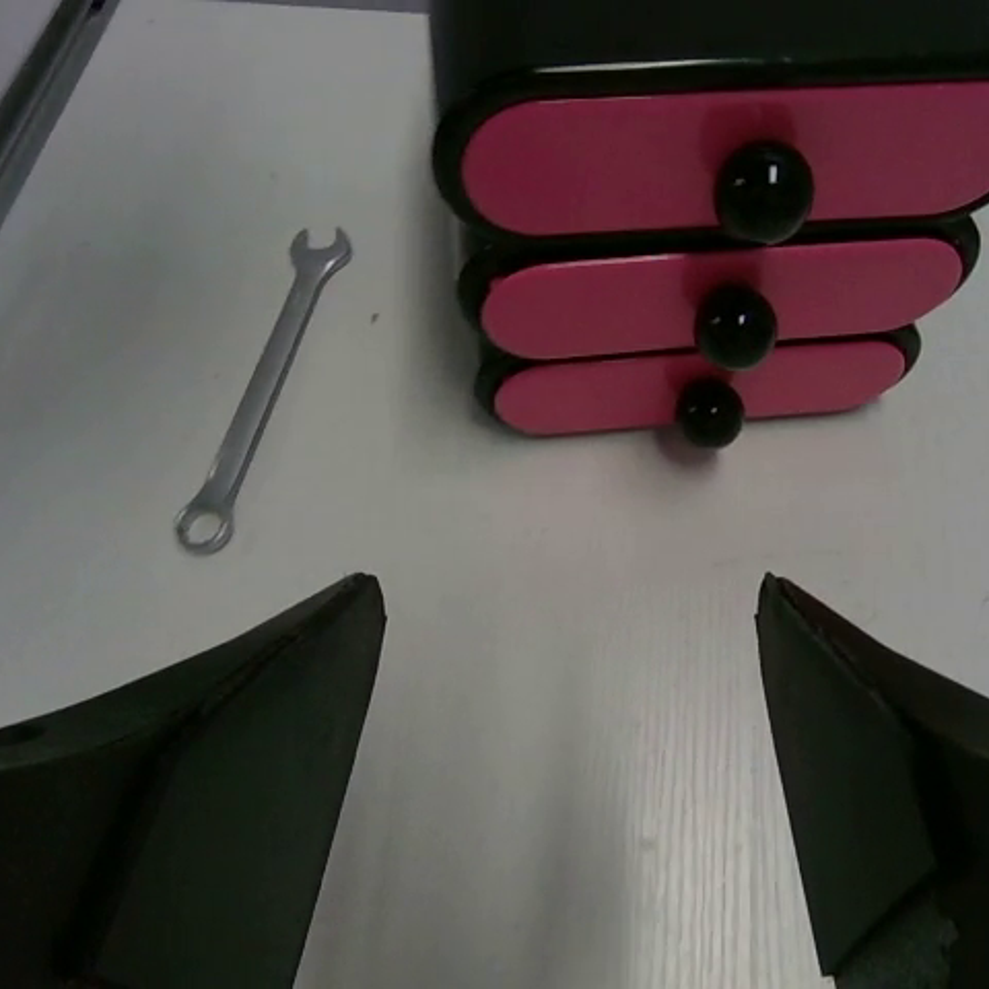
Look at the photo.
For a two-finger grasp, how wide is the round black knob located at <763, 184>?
1.1 in
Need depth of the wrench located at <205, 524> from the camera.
13.8 in
